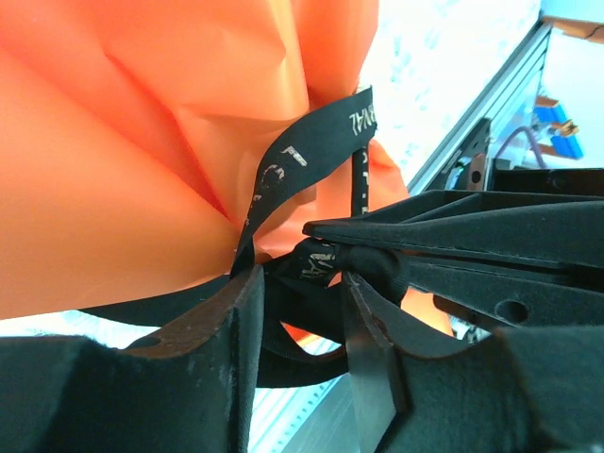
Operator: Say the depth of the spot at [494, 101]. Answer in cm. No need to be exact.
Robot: Approximately 51cm
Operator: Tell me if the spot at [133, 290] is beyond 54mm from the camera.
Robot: Yes
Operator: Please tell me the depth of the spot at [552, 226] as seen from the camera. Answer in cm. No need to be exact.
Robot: Approximately 12cm
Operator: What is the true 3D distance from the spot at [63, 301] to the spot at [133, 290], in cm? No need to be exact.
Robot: Approximately 2cm
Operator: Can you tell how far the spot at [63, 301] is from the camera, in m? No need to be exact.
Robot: Approximately 0.12m
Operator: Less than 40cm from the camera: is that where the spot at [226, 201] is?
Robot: Yes
